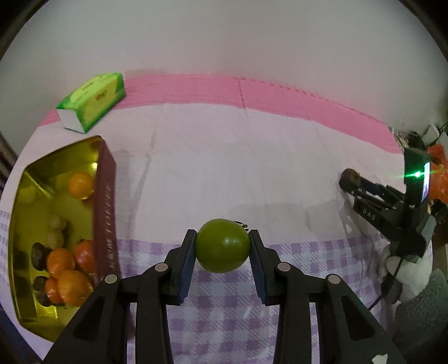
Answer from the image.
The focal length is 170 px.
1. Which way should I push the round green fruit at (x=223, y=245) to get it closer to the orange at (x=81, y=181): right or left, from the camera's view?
left
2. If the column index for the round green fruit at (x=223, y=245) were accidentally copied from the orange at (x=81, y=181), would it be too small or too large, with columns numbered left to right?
too small
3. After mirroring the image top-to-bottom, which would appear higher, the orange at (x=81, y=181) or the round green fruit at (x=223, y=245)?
the round green fruit
